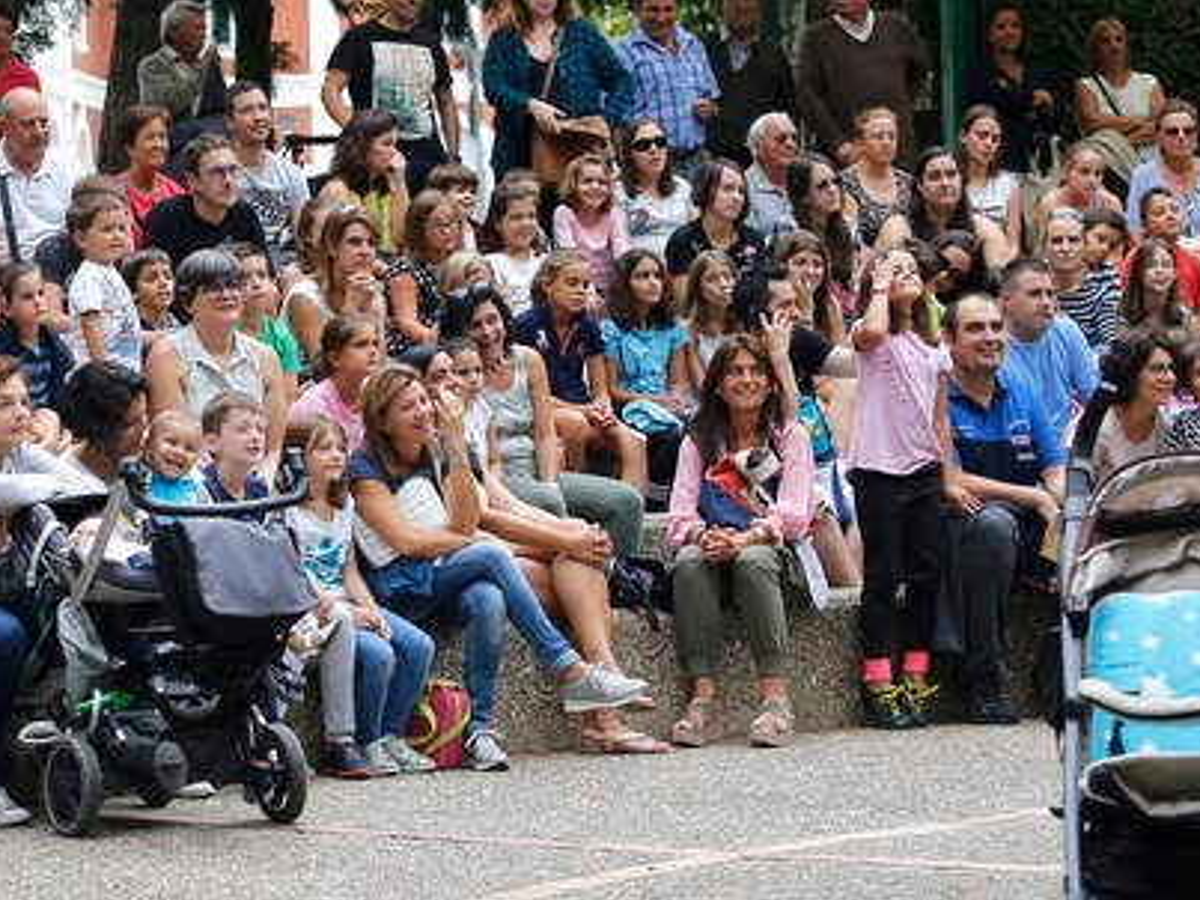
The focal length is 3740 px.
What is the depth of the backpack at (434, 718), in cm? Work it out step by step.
Edges: (444, 678), (435, 767)
Real size ~ 32.2 cm
Apparent size = sqrt((444 - 435)**2 + (767 - 678)**2) = 89 px
Depth = focal length * real size / apparent size = 3740 * 32.2 / 89 = 1353.1 cm
